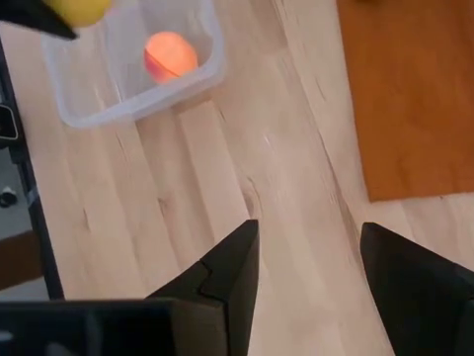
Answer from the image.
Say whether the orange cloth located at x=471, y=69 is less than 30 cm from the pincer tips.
yes
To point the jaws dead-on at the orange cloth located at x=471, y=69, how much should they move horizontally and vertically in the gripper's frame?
16.0 cm to the right; 5.0 cm up
